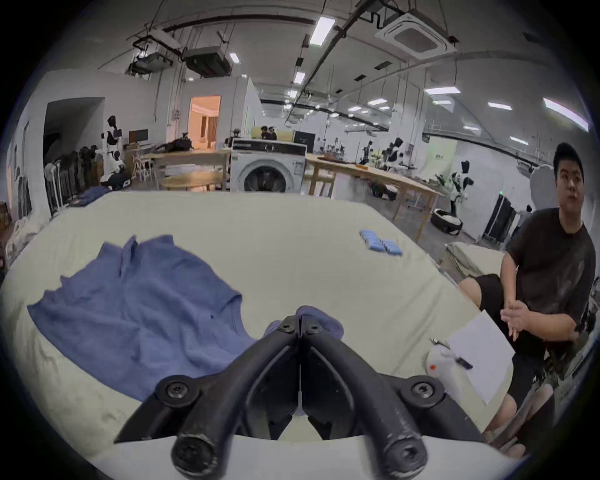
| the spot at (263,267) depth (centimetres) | 40.8 |
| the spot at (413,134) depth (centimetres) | 475.4 |
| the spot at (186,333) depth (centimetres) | 21.6 |
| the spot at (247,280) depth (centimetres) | 36.4 |
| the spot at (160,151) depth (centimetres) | 121.4 |
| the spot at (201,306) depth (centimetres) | 26.6 |
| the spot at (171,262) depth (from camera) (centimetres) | 32.0 |
